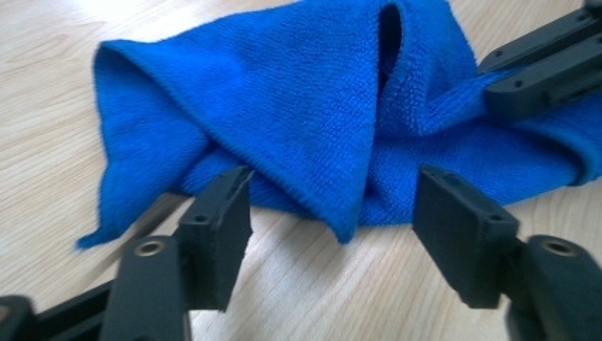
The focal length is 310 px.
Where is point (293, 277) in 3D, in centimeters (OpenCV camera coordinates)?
(-0.3, 4.4, 12.6)

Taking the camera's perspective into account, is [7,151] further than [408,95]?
Yes

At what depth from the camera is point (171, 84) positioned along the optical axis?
134 mm

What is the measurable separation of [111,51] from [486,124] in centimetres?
18.5

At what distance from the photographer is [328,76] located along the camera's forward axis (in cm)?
12.2

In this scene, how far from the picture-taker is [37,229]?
12.8 cm

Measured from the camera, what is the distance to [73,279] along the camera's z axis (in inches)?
4.67

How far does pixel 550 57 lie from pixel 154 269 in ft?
0.484

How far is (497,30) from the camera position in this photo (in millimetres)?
251

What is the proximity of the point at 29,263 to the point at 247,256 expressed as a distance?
85mm

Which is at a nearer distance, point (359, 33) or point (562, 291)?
point (562, 291)

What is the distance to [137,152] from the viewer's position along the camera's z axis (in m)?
0.133

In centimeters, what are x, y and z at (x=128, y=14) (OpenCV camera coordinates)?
(-12.3, -11.1, 21.8)

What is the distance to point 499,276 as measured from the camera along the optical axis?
0.063m

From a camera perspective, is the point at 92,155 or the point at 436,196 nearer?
the point at 436,196

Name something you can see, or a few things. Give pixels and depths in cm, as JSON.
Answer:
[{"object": "cloth", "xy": [298, 107], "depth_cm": 12.8}]

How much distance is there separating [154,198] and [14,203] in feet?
0.207

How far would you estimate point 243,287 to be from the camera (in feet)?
0.402
